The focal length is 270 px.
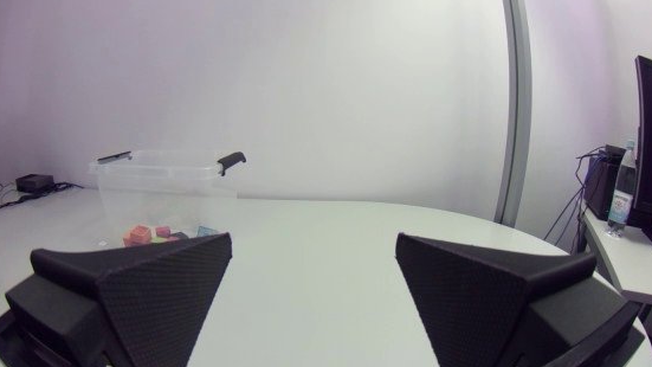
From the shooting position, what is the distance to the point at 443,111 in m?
0.783

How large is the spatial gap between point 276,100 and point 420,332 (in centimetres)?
68.2

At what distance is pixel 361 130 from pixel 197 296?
756mm

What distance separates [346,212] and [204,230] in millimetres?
406

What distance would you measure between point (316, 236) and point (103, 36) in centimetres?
101.0

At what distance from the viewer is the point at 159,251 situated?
60mm

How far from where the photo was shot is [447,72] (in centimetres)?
75.1

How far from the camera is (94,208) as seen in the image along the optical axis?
582 millimetres

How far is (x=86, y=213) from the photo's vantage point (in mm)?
541

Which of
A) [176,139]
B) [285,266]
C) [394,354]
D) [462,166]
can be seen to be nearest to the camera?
[394,354]

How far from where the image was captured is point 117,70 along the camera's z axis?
65.7cm

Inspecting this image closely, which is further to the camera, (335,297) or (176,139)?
(176,139)

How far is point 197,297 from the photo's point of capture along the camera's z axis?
2.81 inches

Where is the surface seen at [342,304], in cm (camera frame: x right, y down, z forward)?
(2.4, 17.1, 35.2)

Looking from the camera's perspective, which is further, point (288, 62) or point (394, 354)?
point (288, 62)

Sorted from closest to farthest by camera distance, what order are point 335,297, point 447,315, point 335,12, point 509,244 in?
point 447,315 < point 335,297 < point 509,244 < point 335,12

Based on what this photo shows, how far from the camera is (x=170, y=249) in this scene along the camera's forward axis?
64 mm

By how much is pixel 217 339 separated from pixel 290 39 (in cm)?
74.2

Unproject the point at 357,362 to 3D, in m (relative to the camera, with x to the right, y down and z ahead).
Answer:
(0.037, 0.198, 0.248)

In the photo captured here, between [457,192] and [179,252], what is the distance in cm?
92.8

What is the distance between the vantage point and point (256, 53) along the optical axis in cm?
70.1

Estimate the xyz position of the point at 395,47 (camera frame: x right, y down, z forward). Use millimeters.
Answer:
(215, -408, 724)

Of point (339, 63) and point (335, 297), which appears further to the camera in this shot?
point (339, 63)
